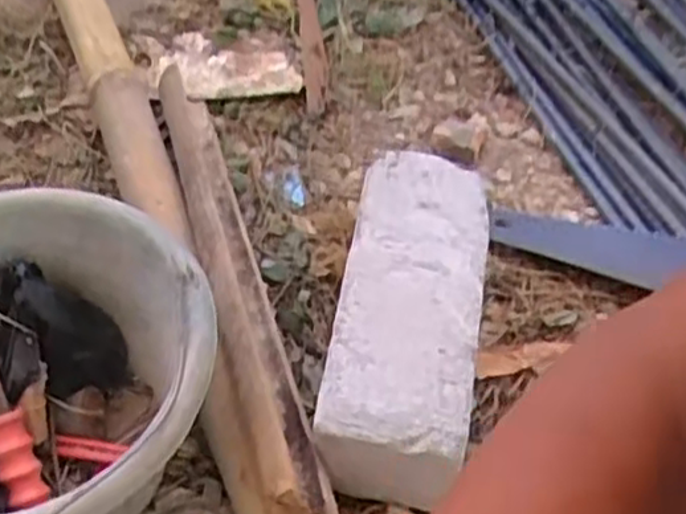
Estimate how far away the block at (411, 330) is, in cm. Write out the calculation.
Edges: (442, 157), (375, 500)
True size: about 26.5 cm
Apparent size = sqrt((442 - 375)^2 + (500 - 157)^2) = 349 px
Focal length: about 870 px
Distance = focal length * true size / apparent size = 870 * 26.5 / 349 = 66.1 cm
